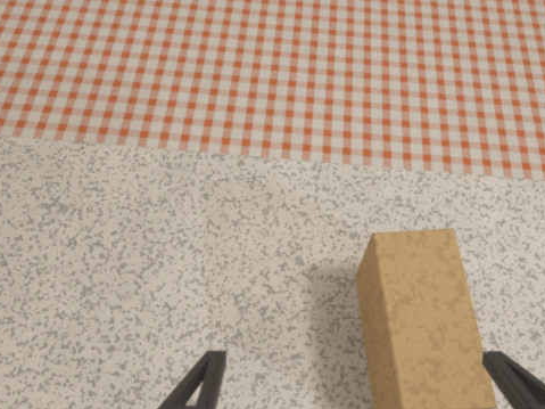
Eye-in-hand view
Operator: Note to self: check how much farther the point at (257,329) is from the camera than the box @ (420,332). Answer in cm.
Robot: 6.1 centimetres
Operator: Let me check the distance from the point at (281,152) to the box @ (420,332). Answer in cm.
Robot: 94.5 centimetres
Operator: Say the depth of the point at (186,75). Answer in cm.
Robot: 125.7 centimetres
Operator: What distance separates the point at (453,164) from the camera, in cm?
Robot: 114.9 centimetres
